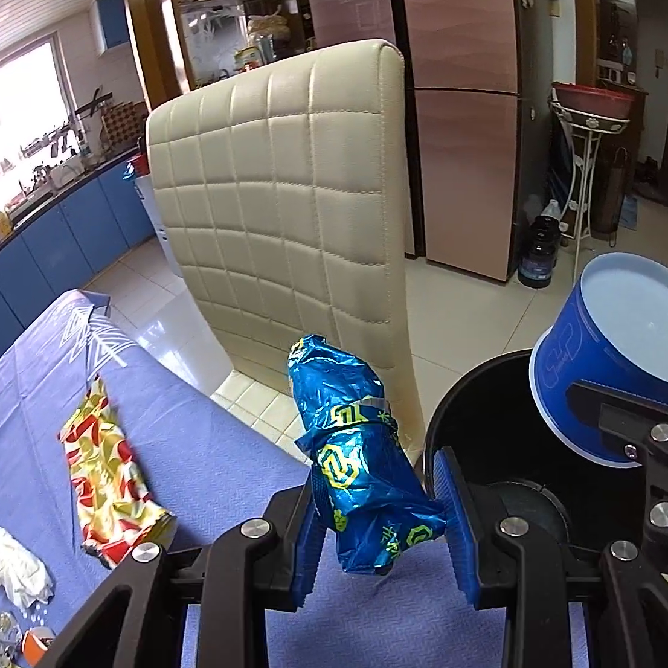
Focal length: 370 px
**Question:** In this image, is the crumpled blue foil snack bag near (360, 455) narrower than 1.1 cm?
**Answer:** no

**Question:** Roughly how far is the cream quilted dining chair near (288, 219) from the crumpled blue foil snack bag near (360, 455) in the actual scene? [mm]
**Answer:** 312 mm

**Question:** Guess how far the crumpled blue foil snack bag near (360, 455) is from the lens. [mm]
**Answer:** 93 mm

